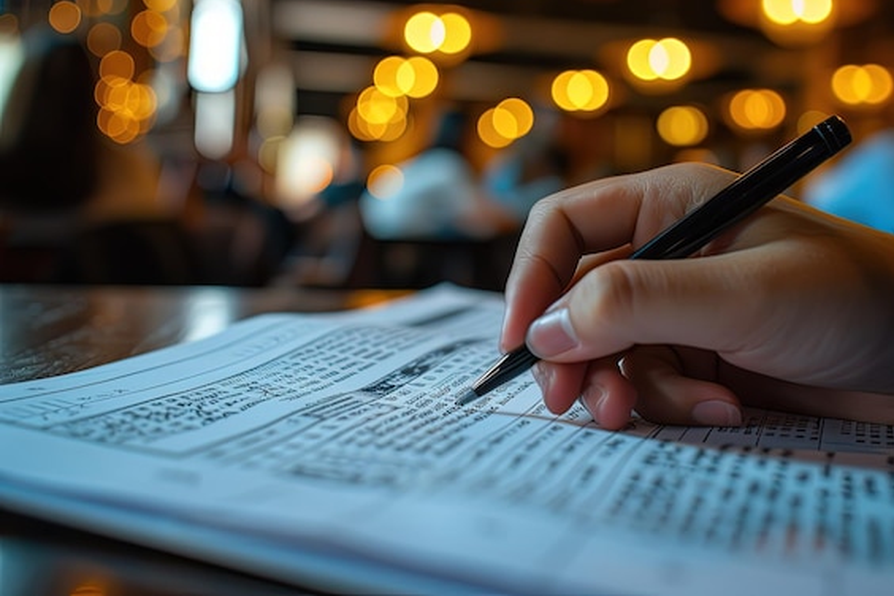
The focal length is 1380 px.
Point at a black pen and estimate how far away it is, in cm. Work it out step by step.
Location: (709, 221)
Opposite edges: (458, 401), (845, 126)
Size in the image = √((845 - 458)² + (401 - 126)²) = 475 px
Actual size ≈ 13.2 cm
Depth = focal length · actual size / size in the image = 1380 · 13.2 / 475 = 38.3 cm
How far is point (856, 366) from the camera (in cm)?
38.6
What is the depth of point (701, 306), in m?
0.38
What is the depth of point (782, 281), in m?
0.38
